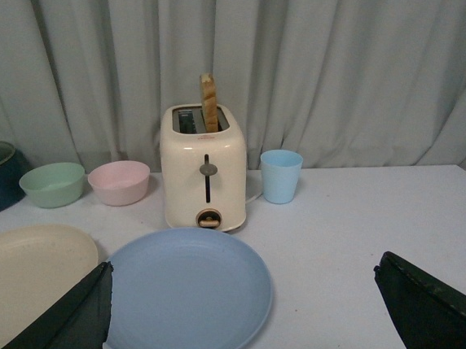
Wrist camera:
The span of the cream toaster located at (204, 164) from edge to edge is 12.7 cm.
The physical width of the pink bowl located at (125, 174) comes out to 11.3 cm.
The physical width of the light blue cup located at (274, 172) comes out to 6.5 cm.
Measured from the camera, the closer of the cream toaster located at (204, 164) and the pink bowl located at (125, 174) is the cream toaster.
